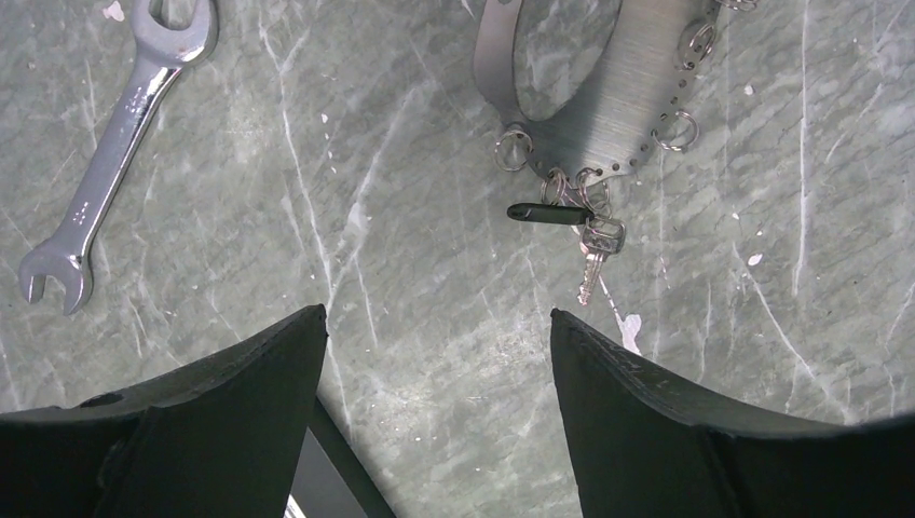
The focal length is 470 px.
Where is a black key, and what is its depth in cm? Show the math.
Location: (535, 213)
Opposite edges: (507, 210), (592, 217)
Apparent span = √((592 − 507)² + (217 − 210)²) = 85 px
True span ≈ 5.0 cm
Distance = focal length × true span / apparent span = 470 × 5.0 / 85 = 27.6 cm
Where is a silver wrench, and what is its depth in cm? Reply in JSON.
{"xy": [173, 51], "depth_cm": 26.3}
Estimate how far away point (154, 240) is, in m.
0.293
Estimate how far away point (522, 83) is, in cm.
26.0
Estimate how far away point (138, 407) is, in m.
0.071
